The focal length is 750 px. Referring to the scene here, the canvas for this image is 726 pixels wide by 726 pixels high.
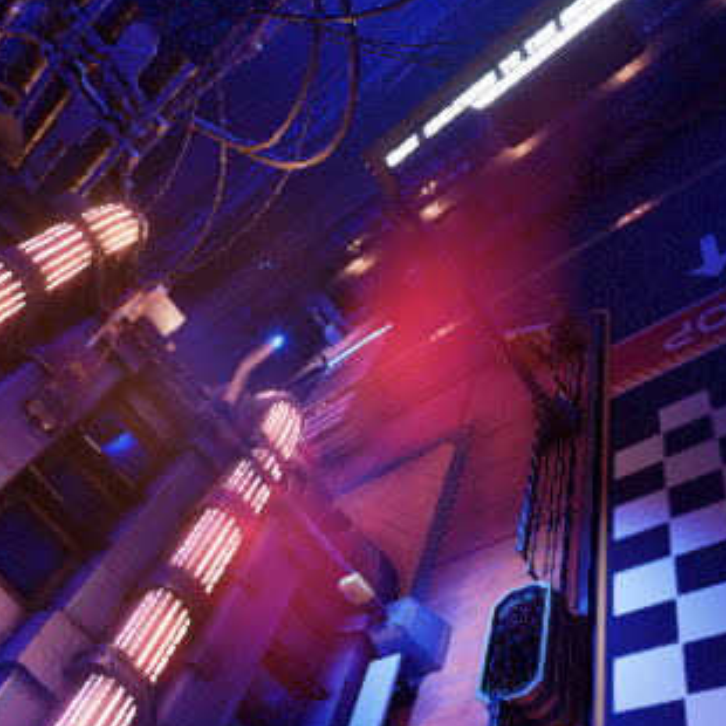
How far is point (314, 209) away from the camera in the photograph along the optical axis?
41.5 metres

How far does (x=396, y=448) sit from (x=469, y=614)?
9831mm

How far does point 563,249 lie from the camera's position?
29979 millimetres

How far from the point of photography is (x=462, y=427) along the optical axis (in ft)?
68.0

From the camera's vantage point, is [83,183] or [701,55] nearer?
[83,183]

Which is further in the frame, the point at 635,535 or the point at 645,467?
the point at 645,467

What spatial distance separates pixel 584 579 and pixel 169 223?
134 ft

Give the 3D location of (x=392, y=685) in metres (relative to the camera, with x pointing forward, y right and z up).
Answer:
(11.48, 0.45, -5.21)

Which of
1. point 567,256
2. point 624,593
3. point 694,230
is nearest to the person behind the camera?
point 624,593

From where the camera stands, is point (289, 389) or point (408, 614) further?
point (289, 389)

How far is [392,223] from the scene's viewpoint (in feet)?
135

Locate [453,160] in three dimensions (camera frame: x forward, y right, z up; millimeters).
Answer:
(38901, 4098, 9393)

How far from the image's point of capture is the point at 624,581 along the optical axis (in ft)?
38.6

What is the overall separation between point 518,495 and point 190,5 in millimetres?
11792

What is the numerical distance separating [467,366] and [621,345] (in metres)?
5.52

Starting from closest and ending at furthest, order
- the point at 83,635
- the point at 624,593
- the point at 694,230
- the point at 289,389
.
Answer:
the point at 83,635 < the point at 624,593 < the point at 694,230 < the point at 289,389

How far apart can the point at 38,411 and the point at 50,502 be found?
4.35 feet

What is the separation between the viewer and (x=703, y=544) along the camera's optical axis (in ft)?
37.6

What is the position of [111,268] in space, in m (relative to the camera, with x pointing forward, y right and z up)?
(13.20, -4.48, 1.58)

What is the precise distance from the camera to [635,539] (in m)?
12.5

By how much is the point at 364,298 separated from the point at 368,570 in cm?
2943

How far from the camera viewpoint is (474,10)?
1352 inches

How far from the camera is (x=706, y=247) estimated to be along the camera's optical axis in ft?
69.7
